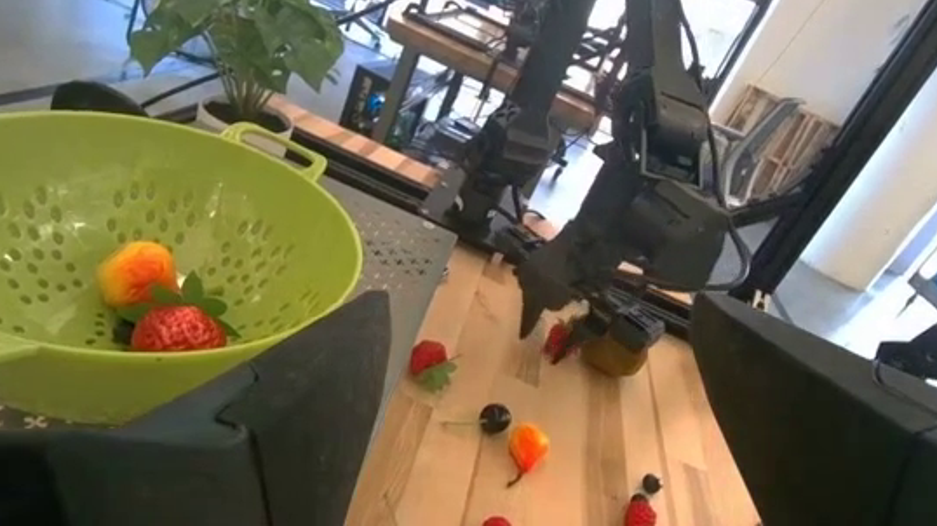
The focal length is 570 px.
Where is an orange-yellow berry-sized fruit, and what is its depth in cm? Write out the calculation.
Position in the image: (138, 270)
Endpoints: (98, 282), (172, 263)
Size in pixels = √((172 - 98)² + (282 - 263)²) = 76 px
Real size ≈ 3.0 cm
Depth = focal length × real size / size in pixels = 570 × 3.0 / 76 = 22.5 cm
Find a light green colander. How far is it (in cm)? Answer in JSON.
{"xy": [100, 180], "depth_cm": 24.3}
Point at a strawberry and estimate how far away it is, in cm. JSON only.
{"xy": [176, 328], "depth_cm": 19.5}
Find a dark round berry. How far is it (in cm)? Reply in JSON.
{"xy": [493, 415], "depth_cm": 46.0}
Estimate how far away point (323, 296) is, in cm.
22.8
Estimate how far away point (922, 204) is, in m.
3.554
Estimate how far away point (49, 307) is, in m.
0.218
